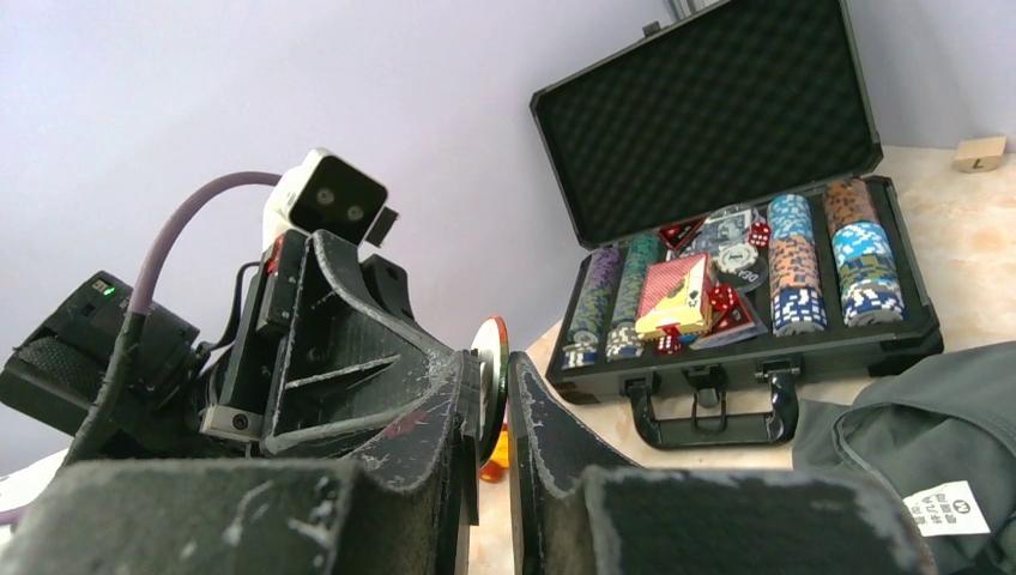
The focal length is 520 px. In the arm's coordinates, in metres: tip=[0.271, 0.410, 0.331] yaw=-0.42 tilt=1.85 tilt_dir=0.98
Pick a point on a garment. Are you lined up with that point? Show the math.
Garment: at (921, 436)
Going straight down, the gripper lands at: (494, 362)
Offset right in the picture ≈ 0.149 m
Offset up in the picture ≈ 0.100 m (measured parallel to the ground, though from here the point appears below the landing spot)
Picture right, in the arm's axes = (cos(yaw), sin(yaw)) = (cos(-0.42), sin(-0.42)) = (0.913, -0.408)
Picture up, in the arm's axes = (-sin(yaw), cos(yaw)) = (0.408, 0.913)
Move = offset right · picture right + offset up · picture up = 0.149 · (0.913, -0.408) + 0.100 · (0.408, 0.913) = (0.177, 0.031) m
Goal = tip + move = (0.271, 0.410) + (0.177, 0.031) = (0.448, 0.441) m
Distance to move = √(0.177² + 0.031²) = 0.180 m
Lined up (within 0.02 m)? 0.180 ≥ 0.02, so no
